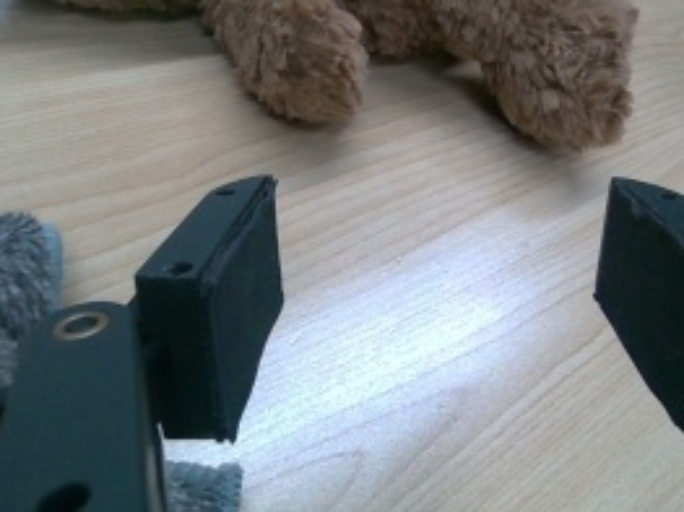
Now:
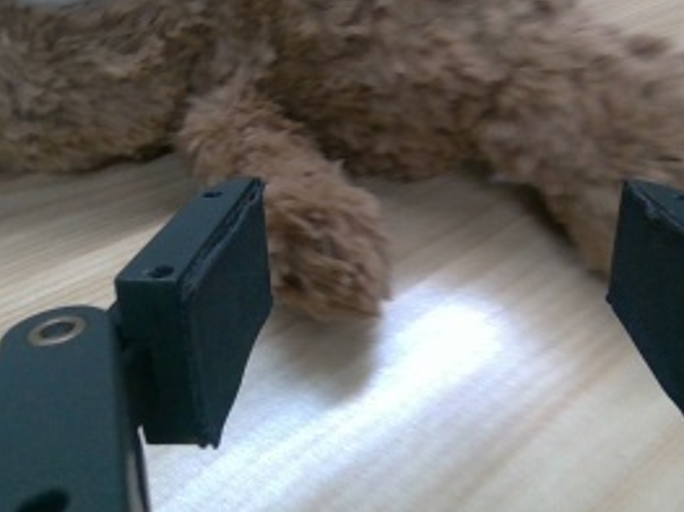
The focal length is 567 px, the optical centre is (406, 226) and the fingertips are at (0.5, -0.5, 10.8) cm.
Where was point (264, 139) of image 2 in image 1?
out of view
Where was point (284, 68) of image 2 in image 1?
out of view
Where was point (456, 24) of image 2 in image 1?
out of view
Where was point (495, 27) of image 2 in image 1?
out of view
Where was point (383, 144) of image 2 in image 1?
[365, 8]
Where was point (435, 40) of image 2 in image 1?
out of view
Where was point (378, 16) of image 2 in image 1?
out of view
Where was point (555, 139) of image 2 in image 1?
[492, 11]
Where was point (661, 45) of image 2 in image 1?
out of view
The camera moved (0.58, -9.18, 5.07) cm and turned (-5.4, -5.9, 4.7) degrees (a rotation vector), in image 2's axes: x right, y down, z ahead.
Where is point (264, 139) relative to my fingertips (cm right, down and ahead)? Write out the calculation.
Match in image 1: out of view, so can't triangulate
Depth ≈ 17.7 cm
Right of the camera = (x − centre x) × depth / focal length = (264 − 406) × 17.7 / 567 = -4.4 cm
Down from the camera = (y − centre y) × depth / focal length = (139 − 226) × 17.7 / 567 = -2.7 cm
From the fingertips = (right, down, depth) − fingertips = (-4.4, -2.7, 17.7) − (0.5, -0.5, 10.8) = (-4.9, -2.2, 6.9) cm
Would the fingertips close on that exact spot? no
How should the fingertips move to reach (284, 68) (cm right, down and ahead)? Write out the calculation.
Match in image 1: out of view, so can't triangulate
Depth ≈ 18.0 cm
Right of the camera = (x − centre x) × depth / focal length = (284 − 406) × 18.0 / 567 = -3.9 cm
Down from the camera = (y − centre y) × depth / focal length = (68 − 226) × 18.0 / 567 = -5.0 cm
From the fingertips = (right, down, depth) − fingertips = (-3.9, -5.0, 18.0) − (0.5, -0.5, 10.8) = (-4.4, -4.5, 7.2) cm
Would the fingertips close on that exact spot? no
